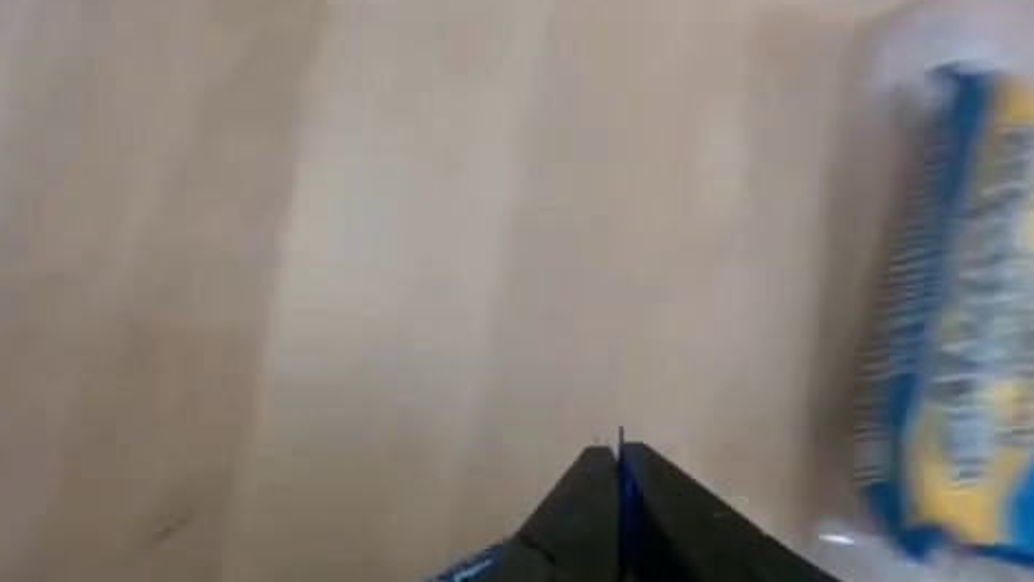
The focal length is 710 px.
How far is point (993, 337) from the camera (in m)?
0.179
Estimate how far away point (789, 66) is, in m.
0.195
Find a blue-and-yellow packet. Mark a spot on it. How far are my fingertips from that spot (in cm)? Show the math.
Where the fingertips would meet: at (611, 471), depth ≈ 10.9 cm
Blue-and-yellow packet: at (999, 367), depth ≈ 17.9 cm
Ahead = object depth − fingertip depth = 17.9 − 10.9 = 7.0 cm
Right of the fingertips ≈ 10.6 cm
Down from the fingertips ≈ -1.4 cm
Distance = √(ahead² + right² + down²) = √(7.0² + 10.6² + (-1.4)²) = 12.8 cm
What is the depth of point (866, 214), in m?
0.206
